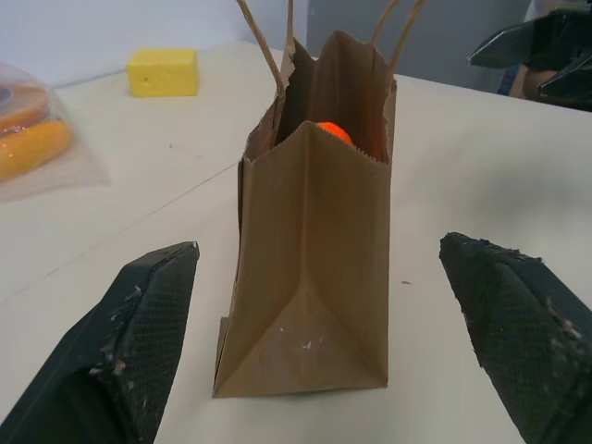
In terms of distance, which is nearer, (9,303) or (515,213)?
(9,303)

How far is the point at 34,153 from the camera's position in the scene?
0.38 metres

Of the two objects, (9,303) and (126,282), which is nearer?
(126,282)

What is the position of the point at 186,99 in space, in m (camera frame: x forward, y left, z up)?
(0.569, 0.175, 0.195)

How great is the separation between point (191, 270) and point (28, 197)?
349mm

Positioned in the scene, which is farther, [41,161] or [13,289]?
[41,161]

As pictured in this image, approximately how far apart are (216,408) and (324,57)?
0.710 feet

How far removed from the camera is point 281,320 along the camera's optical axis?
22.1cm

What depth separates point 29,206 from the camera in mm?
338

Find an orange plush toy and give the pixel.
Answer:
(334, 128)

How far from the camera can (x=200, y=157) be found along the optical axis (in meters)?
0.42

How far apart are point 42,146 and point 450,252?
17.24 inches

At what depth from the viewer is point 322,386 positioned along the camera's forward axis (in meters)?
0.21

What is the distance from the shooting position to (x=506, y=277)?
73mm

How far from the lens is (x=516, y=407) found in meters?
0.07

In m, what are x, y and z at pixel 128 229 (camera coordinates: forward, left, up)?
(0.321, 0.151, -0.006)

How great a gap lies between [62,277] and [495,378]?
298 mm

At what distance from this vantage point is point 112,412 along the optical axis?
6.0cm
